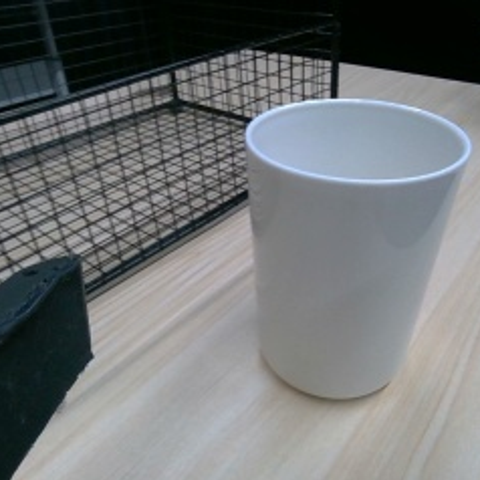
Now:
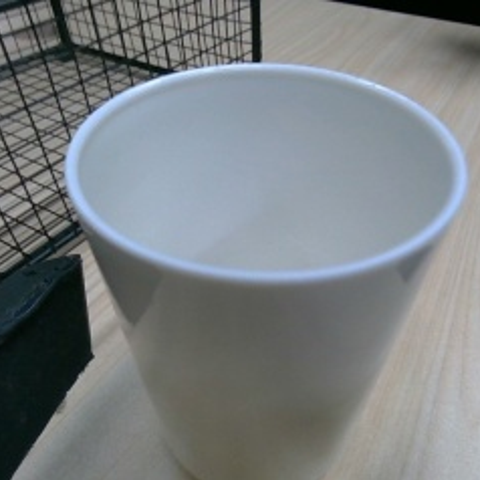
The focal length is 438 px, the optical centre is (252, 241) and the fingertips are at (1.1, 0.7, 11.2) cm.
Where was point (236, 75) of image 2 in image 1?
[313, 109]
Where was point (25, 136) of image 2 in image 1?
[137, 169]
